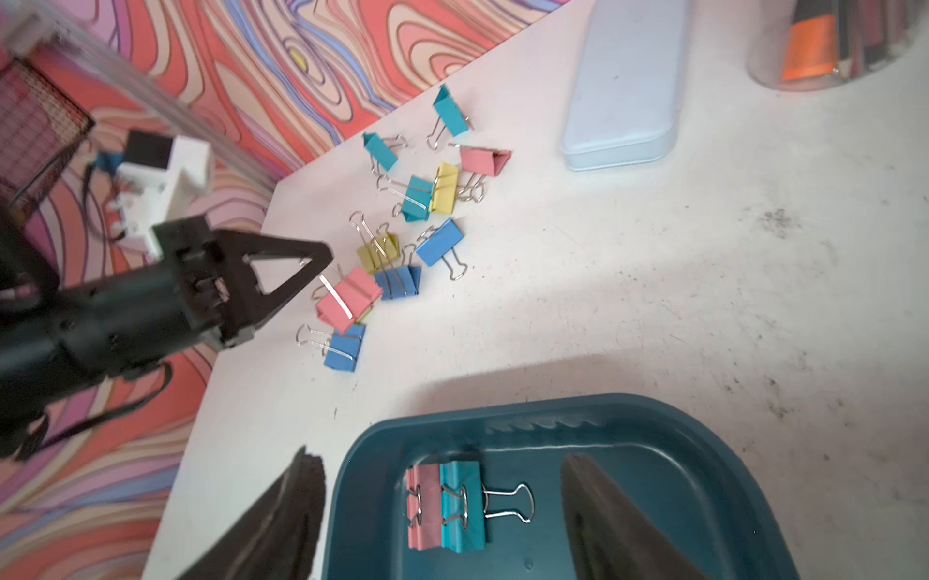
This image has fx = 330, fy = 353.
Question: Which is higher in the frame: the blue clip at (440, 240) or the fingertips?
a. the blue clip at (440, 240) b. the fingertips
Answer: a. the blue clip at (440, 240)

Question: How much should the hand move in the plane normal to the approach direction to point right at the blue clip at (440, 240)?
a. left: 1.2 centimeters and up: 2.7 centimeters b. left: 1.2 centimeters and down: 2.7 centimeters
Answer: b. left: 1.2 centimeters and down: 2.7 centimeters

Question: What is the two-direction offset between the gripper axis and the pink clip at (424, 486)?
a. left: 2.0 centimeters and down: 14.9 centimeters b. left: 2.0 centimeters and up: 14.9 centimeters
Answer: a. left: 2.0 centimeters and down: 14.9 centimeters

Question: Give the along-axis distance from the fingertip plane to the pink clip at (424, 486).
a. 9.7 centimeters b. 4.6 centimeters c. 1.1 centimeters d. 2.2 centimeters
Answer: a. 9.7 centimeters

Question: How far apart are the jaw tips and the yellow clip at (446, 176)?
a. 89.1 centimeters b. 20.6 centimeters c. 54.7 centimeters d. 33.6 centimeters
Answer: d. 33.6 centimeters

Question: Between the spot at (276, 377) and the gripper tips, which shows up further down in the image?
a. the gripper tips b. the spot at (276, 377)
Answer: a. the gripper tips

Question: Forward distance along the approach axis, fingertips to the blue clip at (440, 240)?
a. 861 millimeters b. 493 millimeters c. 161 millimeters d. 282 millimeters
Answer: d. 282 millimeters

